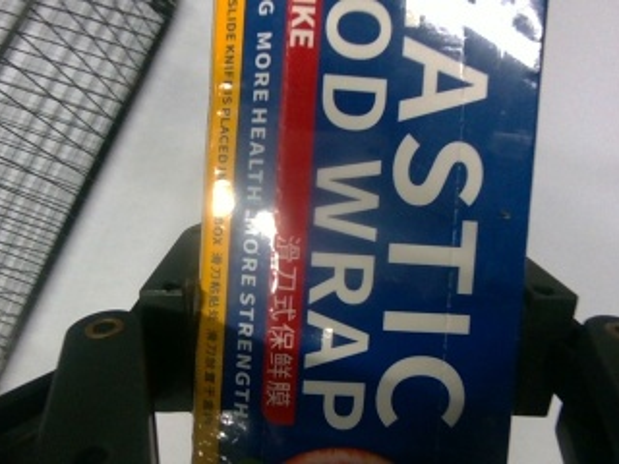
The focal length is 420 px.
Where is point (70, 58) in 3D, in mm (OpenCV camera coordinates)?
(-162, -118, 277)

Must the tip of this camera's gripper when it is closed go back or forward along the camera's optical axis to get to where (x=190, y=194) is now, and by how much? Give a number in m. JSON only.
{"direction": "forward", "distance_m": 0.150}

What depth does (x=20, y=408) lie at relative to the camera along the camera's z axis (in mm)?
60

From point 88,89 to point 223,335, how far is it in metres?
0.276

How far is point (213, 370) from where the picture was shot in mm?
60

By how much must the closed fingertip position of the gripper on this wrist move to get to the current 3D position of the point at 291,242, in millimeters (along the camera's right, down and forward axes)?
(-7, -5, -53)

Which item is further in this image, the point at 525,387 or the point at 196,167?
the point at 196,167

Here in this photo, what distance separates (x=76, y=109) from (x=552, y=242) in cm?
31.3

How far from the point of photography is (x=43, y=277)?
0.253 m

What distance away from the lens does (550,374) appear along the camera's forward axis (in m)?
0.067

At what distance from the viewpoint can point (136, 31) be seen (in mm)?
281

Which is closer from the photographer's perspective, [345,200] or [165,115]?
[345,200]

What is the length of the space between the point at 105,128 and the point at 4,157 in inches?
2.69

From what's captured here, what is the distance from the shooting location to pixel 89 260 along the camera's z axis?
0.255 metres

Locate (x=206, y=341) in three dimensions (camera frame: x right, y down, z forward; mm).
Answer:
(-15, 16, 60)

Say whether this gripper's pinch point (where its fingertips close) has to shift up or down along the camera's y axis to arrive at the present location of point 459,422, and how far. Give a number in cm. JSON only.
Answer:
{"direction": "down", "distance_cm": 2.1}

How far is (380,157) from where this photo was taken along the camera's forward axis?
0.059 metres

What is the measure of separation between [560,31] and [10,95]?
36.9 cm

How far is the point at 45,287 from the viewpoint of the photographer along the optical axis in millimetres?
252

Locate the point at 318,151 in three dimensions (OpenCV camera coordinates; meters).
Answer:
(0.001, -0.011, 0.059)

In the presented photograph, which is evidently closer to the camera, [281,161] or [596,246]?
[281,161]

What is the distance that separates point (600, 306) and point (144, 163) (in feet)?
0.954

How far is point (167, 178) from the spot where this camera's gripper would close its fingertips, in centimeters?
18.4

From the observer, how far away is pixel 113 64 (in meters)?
0.276
